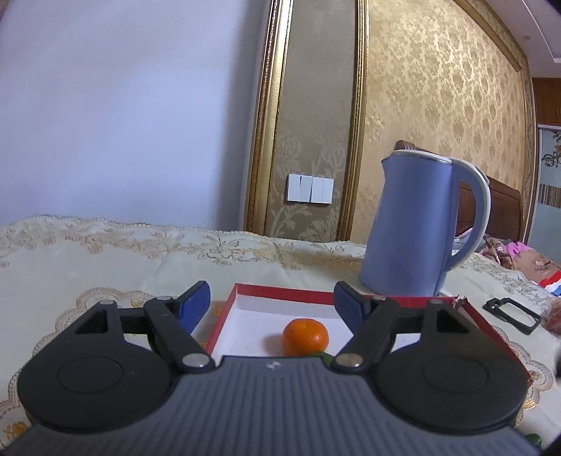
Input: how far between the tray near column 245, row 324 and the blue kettle near column 414, row 225
a) 27.0 cm b) 38.9 cm
Output: a
Input: I need the actual distance from the spot at column 444, row 56 to the orange near column 305, row 336, not the on-screen one.
a) 165.6 cm b) 52.8 cm c) 93.5 cm d) 293.3 cm
Output: a
Input: Give the depth of the blue kettle near column 414, row 225 relative to the camera.
a) 34.4 cm b) 57.5 cm
Output: a
Input: From this vantage point, how far off is the spot at column 148, row 65?
a) 140.0 cm b) 36.2 cm c) 71.2 cm
Output: c
Input: Tell me how far into the scene the tray near column 245, row 324 sits, measured from the camera.
a) 27.7 cm b) 58.8 cm c) 124.9 cm d) 13.0 cm
Output: a
Input: So how far away from us is the orange near column 305, row 336 in this picture?
a) 22.0 cm b) 38.6 cm
Output: a
